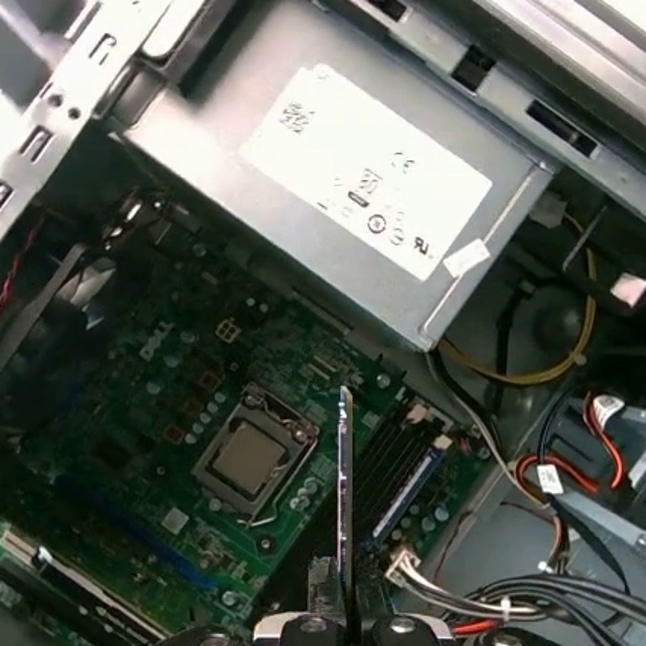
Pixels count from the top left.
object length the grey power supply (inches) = 4.7
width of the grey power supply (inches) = 3.1
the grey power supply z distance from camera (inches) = 8.2
